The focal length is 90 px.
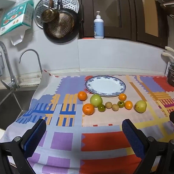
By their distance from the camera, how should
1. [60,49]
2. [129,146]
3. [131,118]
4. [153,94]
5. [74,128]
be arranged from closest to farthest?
1. [129,146]
2. [74,128]
3. [131,118]
4. [153,94]
5. [60,49]

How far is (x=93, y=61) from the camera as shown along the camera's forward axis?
556 millimetres

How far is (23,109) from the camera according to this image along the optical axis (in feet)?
1.93

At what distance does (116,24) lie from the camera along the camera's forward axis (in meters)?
0.50

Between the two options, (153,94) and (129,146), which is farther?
(153,94)

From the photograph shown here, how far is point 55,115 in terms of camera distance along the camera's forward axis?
31.2cm

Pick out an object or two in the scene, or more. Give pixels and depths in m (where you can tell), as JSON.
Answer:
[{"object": "yellow-green pear", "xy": [140, 106], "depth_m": 0.288}, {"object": "green apple", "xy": [96, 100], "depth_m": 0.326}, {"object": "soap bottle", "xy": [98, 27], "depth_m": 0.450}, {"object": "steel sink", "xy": [3, 105]}]

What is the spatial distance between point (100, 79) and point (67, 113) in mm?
304

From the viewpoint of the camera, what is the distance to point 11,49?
47.3cm

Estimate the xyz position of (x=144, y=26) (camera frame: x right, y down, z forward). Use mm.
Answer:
(417, -446, 463)

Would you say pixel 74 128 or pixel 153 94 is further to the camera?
pixel 153 94

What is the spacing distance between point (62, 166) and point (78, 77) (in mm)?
491

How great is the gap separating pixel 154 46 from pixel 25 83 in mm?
992

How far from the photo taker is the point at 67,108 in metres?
0.34

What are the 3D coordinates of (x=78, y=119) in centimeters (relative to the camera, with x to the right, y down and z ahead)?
(-2.9, 10.8, 29.8)

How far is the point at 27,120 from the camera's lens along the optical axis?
0.29 metres

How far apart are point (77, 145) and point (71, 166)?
63mm

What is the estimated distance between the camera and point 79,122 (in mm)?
285
